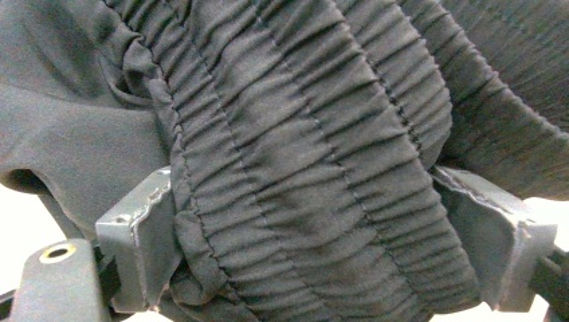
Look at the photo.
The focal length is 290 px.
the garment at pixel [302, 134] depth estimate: 7 cm
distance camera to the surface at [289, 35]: 7 cm
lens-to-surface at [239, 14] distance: 7 cm
